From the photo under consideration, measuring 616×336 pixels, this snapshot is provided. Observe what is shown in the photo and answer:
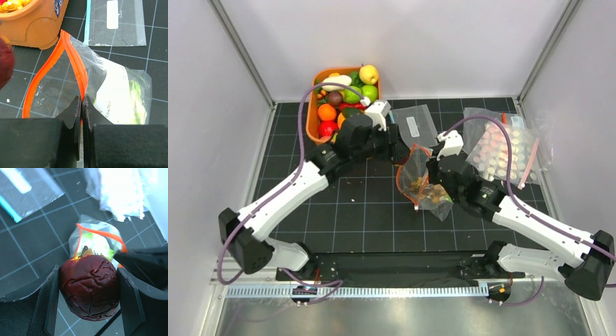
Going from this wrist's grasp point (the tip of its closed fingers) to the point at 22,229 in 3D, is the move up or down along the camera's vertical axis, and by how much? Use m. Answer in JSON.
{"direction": "up", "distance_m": 0.081}

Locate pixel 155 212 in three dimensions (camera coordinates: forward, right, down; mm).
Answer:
(634, 341, -190)

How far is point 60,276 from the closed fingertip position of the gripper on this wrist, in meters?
0.033

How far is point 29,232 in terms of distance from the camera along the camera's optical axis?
0.398 metres

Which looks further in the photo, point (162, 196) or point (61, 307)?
point (162, 196)

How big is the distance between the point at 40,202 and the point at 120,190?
318mm

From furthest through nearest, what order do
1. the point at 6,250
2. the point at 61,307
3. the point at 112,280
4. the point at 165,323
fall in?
the point at 61,307, the point at 6,250, the point at 112,280, the point at 165,323

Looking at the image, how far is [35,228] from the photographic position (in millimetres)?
407

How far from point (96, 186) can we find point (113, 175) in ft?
0.382

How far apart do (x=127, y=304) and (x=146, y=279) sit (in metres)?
0.115

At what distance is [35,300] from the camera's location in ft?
0.258

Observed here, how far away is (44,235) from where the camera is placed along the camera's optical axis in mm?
414

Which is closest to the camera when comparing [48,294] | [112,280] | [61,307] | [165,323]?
[165,323]

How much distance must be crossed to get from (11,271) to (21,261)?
34 millimetres

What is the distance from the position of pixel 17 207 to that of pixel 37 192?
0.080 meters

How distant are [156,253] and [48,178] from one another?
41.6 centimetres

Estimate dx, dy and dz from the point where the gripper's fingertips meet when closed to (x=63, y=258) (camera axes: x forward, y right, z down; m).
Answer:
(0.275, -0.067, 0.000)

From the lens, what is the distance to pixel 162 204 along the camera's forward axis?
0.616m

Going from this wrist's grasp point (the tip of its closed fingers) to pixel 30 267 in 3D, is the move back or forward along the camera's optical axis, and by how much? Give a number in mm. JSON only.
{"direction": "forward", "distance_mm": 234}

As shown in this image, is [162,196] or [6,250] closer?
[6,250]

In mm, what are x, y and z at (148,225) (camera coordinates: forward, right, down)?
(602, 294, -120)

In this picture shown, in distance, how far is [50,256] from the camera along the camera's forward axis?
1.343ft

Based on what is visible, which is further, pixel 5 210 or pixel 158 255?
pixel 5 210

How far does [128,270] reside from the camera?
226 millimetres

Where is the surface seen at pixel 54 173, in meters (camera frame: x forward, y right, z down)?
(0.462, -0.099, -0.260)

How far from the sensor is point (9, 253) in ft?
1.216

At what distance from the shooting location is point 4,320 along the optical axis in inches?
2.21
